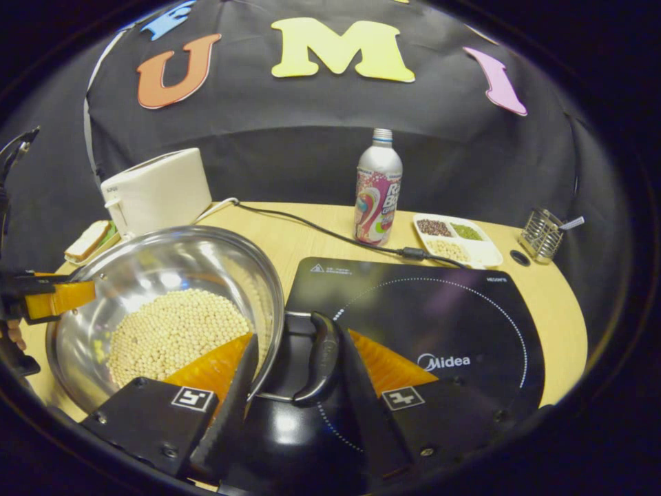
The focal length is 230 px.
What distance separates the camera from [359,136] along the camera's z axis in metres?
0.49

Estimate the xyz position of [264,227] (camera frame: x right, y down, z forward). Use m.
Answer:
(-0.116, -0.041, 0.381)

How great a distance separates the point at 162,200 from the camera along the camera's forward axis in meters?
0.28

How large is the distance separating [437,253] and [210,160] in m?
0.60

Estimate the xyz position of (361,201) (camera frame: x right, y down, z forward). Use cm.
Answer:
(4.7, -7.7, 32.0)

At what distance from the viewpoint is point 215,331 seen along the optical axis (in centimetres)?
18.1

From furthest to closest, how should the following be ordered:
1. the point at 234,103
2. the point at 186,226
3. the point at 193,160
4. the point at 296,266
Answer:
the point at 234,103, the point at 193,160, the point at 296,266, the point at 186,226

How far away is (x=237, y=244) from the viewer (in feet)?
0.66

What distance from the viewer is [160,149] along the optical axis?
45.5cm

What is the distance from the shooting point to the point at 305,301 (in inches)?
7.26

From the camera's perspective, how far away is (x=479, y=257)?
31.3cm

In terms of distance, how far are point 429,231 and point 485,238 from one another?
132 millimetres

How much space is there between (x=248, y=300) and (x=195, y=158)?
37.3cm

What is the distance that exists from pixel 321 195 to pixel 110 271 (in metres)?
0.52

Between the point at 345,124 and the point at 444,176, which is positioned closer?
the point at 345,124

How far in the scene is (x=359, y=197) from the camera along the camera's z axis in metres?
0.32

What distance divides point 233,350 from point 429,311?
0.518 ft

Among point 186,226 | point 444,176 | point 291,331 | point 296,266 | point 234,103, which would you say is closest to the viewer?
point 291,331

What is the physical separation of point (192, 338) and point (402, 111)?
0.65 metres

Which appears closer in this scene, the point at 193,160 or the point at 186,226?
the point at 186,226

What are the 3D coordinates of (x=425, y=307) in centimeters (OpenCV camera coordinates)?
(8.6, 5.8, 17.9)

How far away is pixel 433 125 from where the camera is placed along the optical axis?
0.45m

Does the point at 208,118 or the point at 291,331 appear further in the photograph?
the point at 208,118
